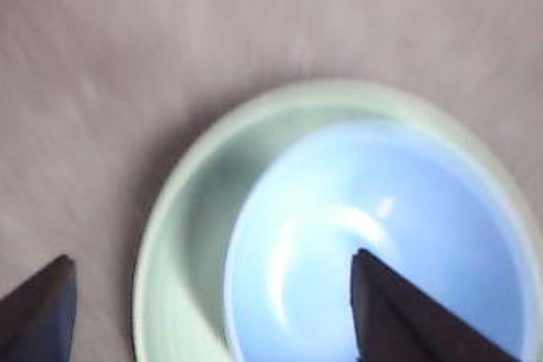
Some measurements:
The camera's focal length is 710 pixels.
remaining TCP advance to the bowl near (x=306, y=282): 19 centimetres.
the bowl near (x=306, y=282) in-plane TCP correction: 4 centimetres to the right; 13 centimetres down.
